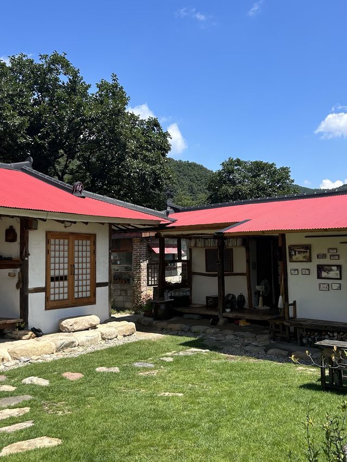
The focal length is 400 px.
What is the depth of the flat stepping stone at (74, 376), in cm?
668.4
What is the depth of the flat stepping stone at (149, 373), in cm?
687.9
